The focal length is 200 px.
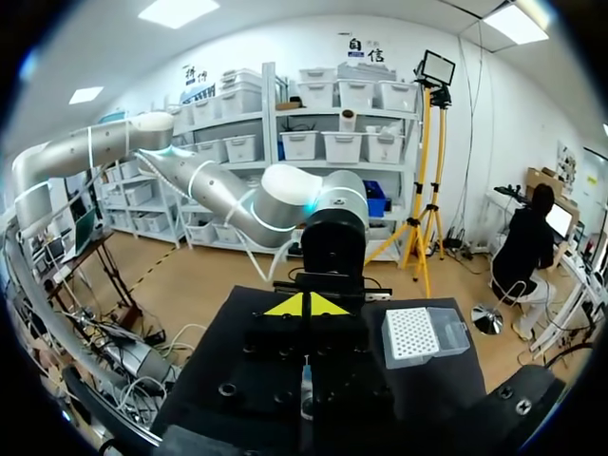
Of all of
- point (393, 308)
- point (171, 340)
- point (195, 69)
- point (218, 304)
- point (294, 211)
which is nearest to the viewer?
point (294, 211)

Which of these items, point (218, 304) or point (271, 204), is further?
point (218, 304)

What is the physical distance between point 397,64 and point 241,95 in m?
1.55

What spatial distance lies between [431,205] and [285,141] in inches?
53.78

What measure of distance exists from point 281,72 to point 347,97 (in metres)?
0.90

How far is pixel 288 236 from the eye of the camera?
395 mm

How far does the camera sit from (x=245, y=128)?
74.21 inches

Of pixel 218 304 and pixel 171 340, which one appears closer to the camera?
pixel 171 340

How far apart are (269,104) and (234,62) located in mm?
1085

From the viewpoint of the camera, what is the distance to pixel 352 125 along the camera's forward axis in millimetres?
1217

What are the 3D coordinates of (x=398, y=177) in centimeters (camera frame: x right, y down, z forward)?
(94.3, -46.4, 190.1)

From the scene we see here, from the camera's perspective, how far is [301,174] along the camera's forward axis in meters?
0.36

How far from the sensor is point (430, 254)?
1.88 m

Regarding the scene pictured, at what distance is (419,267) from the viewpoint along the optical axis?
158.1 centimetres

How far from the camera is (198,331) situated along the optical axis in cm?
114.6

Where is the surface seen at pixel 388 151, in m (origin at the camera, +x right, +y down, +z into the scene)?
(0.598, -0.524, 1.348)

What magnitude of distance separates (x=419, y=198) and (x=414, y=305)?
1.12m

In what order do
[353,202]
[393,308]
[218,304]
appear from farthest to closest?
[218,304]
[393,308]
[353,202]

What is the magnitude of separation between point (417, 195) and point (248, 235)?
1.36m

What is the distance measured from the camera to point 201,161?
38.5 centimetres

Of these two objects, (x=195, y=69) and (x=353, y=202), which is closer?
(x=353, y=202)

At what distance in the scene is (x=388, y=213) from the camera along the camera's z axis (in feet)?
5.29

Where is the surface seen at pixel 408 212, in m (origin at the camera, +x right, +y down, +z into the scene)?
(0.899, -0.084, 1.623)
